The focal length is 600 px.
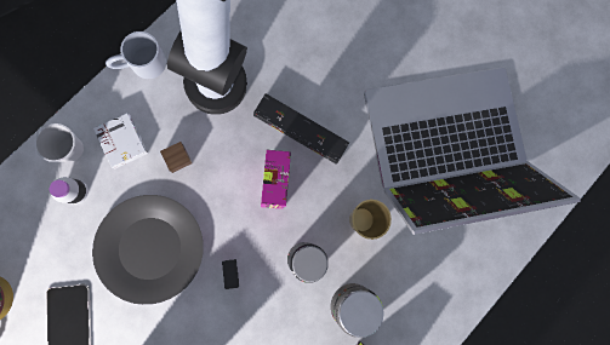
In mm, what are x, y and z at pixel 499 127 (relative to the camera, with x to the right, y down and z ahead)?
(396, -92, 1211)

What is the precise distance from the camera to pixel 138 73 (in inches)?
45.05

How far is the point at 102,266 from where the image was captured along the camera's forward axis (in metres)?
1.130

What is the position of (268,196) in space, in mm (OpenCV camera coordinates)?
(-59, 39, 992)

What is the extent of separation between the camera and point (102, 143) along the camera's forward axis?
113.8 cm

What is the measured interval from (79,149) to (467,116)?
753 mm

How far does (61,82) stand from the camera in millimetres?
1999

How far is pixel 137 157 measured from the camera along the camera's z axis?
3.818 ft

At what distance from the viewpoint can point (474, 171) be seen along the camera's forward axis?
1200 mm

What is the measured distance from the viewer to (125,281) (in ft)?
3.733

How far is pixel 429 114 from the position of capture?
1204 mm

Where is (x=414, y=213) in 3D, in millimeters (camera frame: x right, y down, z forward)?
(194, 72, 1068)

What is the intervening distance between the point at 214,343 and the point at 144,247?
0.721 feet

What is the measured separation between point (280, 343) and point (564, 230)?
4.345 ft

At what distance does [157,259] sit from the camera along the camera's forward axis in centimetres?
115.1
